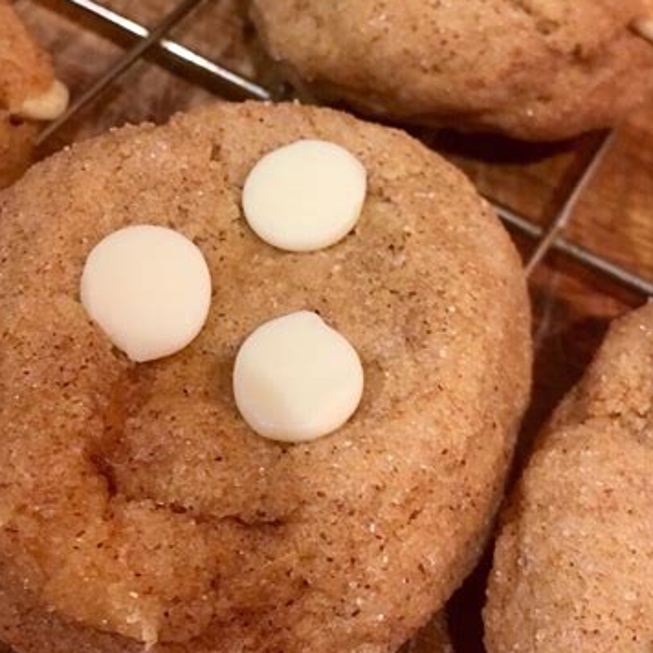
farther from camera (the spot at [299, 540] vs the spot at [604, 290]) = The spot at [604, 290]
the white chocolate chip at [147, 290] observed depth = 15 centimeters
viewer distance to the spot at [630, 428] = 16 centimeters
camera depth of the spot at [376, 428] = 15 centimeters
